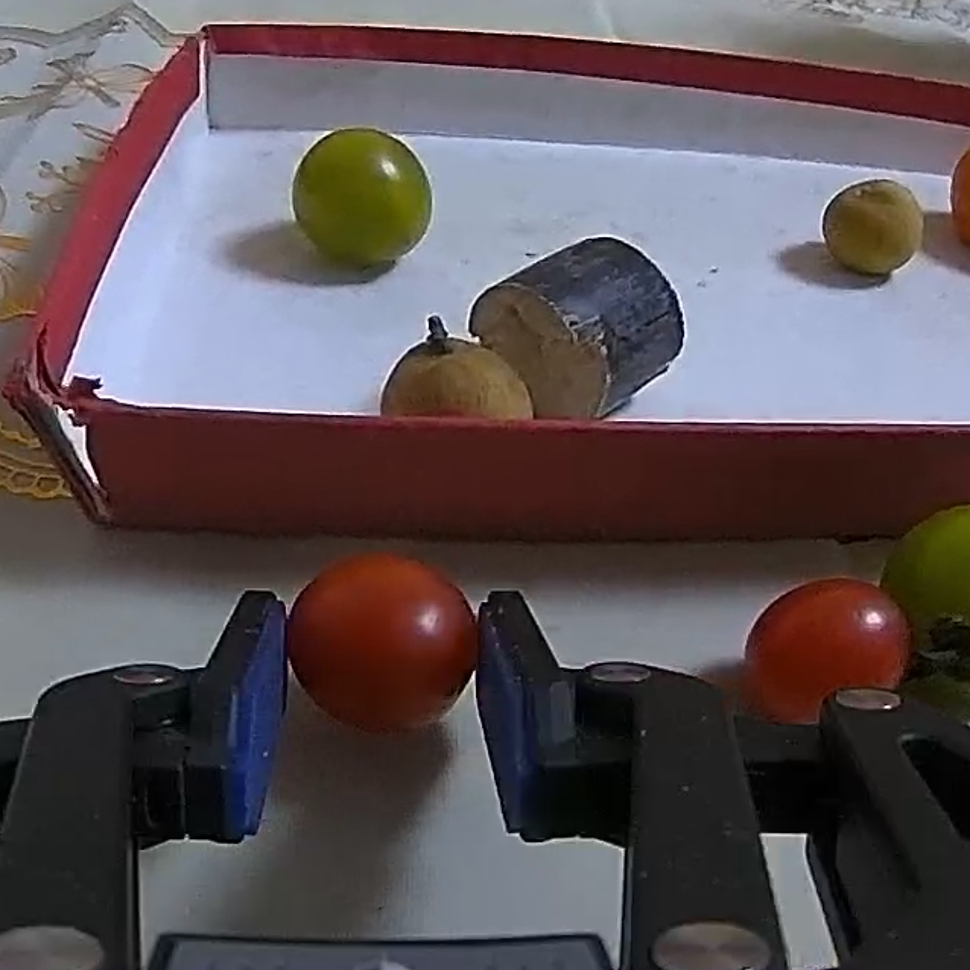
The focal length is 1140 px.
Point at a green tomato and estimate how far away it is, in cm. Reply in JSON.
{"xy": [361, 196], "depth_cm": 27.9}
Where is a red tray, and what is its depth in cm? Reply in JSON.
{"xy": [201, 374], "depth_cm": 25.1}
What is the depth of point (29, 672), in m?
0.178
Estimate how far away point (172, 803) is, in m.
0.097
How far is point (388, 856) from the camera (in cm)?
15.3
